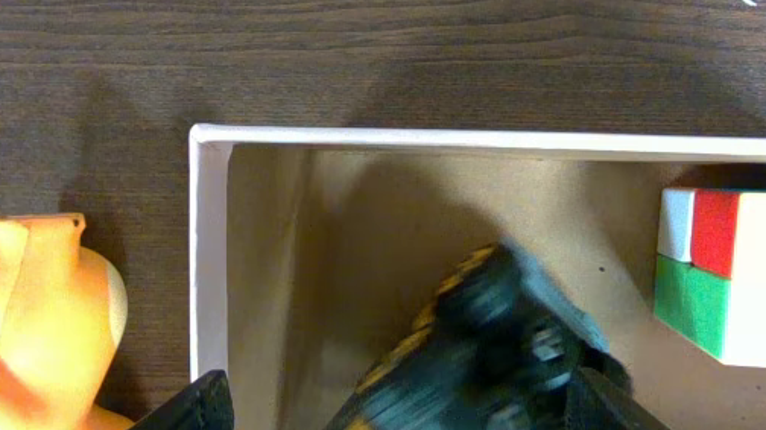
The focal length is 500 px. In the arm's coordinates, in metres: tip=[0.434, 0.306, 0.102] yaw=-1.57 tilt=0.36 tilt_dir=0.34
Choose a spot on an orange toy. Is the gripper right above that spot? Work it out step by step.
Orange toy: at (23, 294)
Spot straight below the gripper: (420, 280)
Gap right in the picture ≈ -0.130 m
Gap up in the picture ≈ 0.002 m
Picture right, in the arm's axes = (cos(yaw), sin(yaw)) = (cos(-1.57), sin(-1.57)) = (0.001, -1.000)
Picture up, in the arm's axes = (-sin(yaw), cos(yaw)) = (1.000, 0.001)
Move = gap right × picture right + gap up × picture up = -0.130 × (0.001, -1.000) + 0.002 × (1.000, 0.001) = (0.002, 0.130) m
Goal = tip + move = (0.434, 0.306) + (0.002, 0.130) = (0.436, 0.436) m
Length of the move = √(0.002² + 0.130²) = 0.130 m
Lined up (within 0.02 m)? 0.130 ≥ 0.02, so no
